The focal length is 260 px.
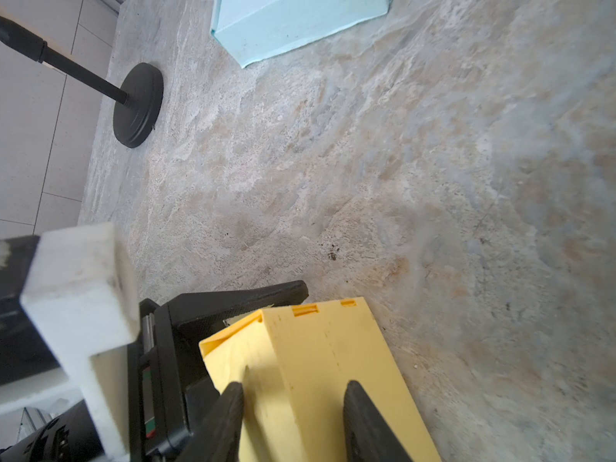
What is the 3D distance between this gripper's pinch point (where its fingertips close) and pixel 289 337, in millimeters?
20

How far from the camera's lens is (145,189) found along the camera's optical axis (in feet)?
1.136

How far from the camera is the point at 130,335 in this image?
0.076 m

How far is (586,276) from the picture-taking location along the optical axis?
12.8cm

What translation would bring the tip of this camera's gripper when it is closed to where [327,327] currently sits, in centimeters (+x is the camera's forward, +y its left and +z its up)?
(2.6, -1.6, 1.5)

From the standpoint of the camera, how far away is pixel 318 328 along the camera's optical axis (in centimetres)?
11.0

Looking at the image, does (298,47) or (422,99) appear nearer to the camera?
(422,99)

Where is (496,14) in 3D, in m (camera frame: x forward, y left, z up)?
(0.169, -0.108, 0.117)

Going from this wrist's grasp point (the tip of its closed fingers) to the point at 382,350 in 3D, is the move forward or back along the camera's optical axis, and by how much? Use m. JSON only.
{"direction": "forward", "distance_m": 0.059}

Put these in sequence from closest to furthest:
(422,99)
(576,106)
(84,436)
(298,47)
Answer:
1. (84,436)
2. (576,106)
3. (422,99)
4. (298,47)

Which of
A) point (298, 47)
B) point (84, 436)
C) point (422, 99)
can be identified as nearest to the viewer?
point (84, 436)

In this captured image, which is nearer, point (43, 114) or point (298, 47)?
point (298, 47)

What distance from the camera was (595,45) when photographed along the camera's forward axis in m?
0.145

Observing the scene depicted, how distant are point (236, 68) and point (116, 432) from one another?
1.004ft

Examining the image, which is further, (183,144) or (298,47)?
(183,144)

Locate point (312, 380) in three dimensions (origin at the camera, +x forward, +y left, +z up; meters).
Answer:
(0.091, -0.001, -0.050)

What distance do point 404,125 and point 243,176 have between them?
0.480 feet

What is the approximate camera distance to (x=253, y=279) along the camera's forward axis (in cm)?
22.4

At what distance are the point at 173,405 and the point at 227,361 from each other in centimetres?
3.5

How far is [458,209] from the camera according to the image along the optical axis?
15.8 centimetres

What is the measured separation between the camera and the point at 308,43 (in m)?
0.238

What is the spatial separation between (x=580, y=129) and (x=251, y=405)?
0.628ft

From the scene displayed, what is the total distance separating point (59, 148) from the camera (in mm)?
479

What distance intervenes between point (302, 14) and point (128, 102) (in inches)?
11.71

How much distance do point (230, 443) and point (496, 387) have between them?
5.35 inches

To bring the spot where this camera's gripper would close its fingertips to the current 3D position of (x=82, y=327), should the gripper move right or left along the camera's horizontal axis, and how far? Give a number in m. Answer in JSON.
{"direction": "left", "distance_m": 0.056}

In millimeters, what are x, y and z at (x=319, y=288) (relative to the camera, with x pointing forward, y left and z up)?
(192, -8, -41)
